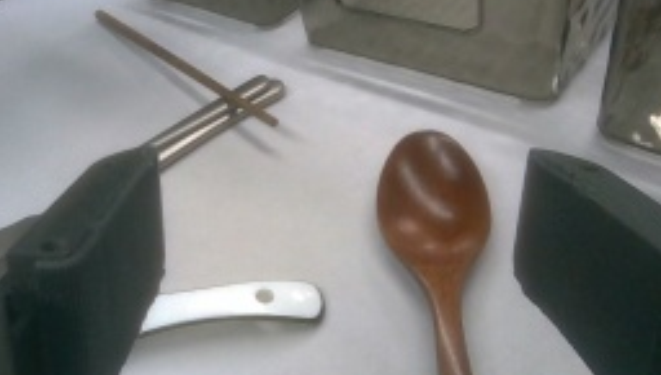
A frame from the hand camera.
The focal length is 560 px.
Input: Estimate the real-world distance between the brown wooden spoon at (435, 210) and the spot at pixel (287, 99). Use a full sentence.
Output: The brown wooden spoon at (435, 210) and the spot at pixel (287, 99) are 4.9 in apart.
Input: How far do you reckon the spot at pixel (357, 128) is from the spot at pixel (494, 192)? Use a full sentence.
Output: Measured in 3D, the distance from the spot at pixel (357, 128) to the spot at pixel (494, 192) is 2.9 in.
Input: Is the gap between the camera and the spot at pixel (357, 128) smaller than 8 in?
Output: no
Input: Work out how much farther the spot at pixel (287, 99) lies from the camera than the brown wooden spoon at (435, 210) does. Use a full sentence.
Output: Relative to the camera, the spot at pixel (287, 99) is deeper than the brown wooden spoon at (435, 210) by 3.6 in.
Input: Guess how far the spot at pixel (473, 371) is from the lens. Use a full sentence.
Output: Along the camera's viewing axis, the spot at pixel (473, 371) is 7.1 in out.
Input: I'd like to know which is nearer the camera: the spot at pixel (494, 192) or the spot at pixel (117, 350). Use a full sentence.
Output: Checking the spot at pixel (494, 192) against the spot at pixel (117, 350), the one with less depth is the spot at pixel (117, 350).
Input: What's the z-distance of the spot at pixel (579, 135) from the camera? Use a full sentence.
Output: The spot at pixel (579, 135) appears at a camera distance of 9.7 in.
